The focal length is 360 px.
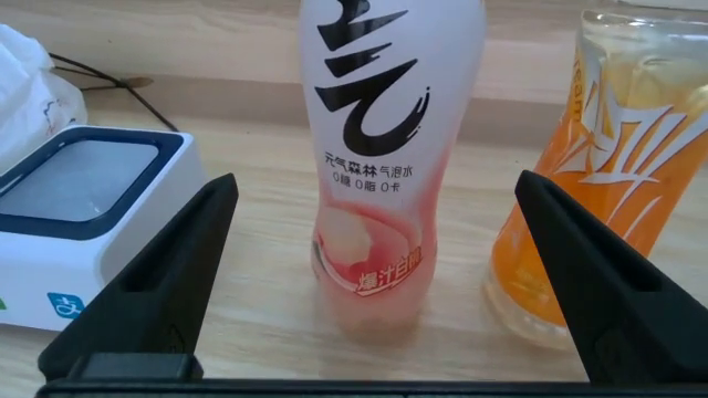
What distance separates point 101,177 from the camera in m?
0.202

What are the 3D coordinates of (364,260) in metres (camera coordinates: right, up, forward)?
(0.005, -0.026, 0.161)

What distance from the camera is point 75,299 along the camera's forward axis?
0.174 meters

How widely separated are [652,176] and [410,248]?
3.79 inches

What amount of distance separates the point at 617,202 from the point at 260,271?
0.200 m

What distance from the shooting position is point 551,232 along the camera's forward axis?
4.02 inches

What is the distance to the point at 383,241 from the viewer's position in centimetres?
15.5

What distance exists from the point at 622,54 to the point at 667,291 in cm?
9.0

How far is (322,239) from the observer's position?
0.171 m

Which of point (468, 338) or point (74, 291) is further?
point (468, 338)

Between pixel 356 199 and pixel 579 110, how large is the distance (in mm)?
98

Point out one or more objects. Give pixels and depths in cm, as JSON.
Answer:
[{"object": "white barcode scanner", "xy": [90, 221], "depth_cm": 17.6}, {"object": "pink bottle", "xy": [376, 166], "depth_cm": 13.2}, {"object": "orange drink bottle", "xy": [620, 189], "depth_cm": 13.9}]

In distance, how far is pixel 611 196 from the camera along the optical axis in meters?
0.142

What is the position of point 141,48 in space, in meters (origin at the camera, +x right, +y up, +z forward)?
(-0.317, 0.229, 0.530)

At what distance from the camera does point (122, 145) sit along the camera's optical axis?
0.225 meters

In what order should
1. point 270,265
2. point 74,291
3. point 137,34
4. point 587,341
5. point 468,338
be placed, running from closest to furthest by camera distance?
point 587,341, point 74,291, point 468,338, point 270,265, point 137,34

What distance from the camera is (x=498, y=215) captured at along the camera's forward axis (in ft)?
0.936

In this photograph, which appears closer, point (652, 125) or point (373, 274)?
point (652, 125)
